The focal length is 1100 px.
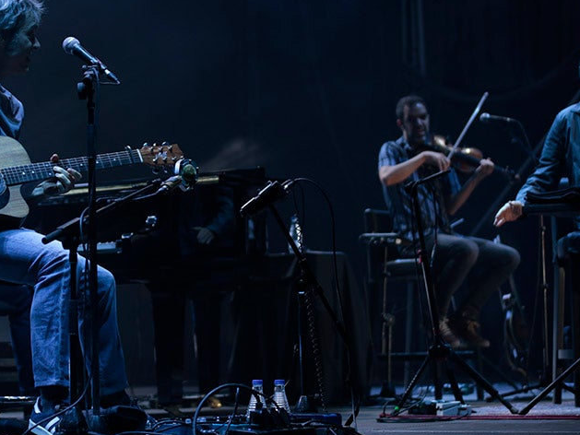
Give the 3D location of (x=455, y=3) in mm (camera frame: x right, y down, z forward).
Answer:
(1287, -1664, 8567)

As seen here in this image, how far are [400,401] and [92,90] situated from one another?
231cm

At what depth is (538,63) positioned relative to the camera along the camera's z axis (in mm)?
8335

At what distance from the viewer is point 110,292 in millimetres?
3944

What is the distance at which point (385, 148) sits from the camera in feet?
23.1

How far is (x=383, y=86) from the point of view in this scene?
8.84m

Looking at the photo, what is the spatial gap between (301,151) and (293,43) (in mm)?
906

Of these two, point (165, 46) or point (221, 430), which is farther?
point (165, 46)

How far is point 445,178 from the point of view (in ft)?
23.4

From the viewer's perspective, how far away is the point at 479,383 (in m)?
5.19

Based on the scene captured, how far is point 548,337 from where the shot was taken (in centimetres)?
649

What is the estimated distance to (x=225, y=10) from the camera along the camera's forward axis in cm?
913

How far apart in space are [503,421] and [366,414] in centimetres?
107

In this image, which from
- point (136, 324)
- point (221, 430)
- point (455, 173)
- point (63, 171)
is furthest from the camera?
point (136, 324)

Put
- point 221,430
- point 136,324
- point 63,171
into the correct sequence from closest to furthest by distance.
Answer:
point 221,430 < point 63,171 < point 136,324

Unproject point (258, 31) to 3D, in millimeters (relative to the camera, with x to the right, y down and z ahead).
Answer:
(-261, -1553, 9160)

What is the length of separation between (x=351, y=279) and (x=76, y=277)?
2966mm

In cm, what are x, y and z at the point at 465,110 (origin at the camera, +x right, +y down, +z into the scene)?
(135, -83, 855)

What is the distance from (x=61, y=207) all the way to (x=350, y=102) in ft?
11.5

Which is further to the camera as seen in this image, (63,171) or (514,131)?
(514,131)

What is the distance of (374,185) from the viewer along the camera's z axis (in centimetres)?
890

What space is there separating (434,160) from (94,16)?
3.23 metres

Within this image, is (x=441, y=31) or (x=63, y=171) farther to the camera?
(x=441, y=31)
